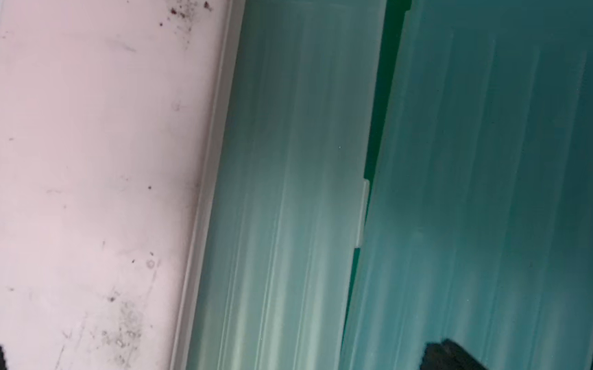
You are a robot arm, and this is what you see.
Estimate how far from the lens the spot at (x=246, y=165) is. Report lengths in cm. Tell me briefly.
About 18 centimetres from the camera.
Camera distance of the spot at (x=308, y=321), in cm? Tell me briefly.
Close to 19 centimetres.
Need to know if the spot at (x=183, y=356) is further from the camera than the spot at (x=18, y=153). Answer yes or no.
Yes.
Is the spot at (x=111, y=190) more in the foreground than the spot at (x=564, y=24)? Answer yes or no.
Yes.
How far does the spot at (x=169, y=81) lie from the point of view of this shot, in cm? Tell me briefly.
Depth: 15 centimetres.
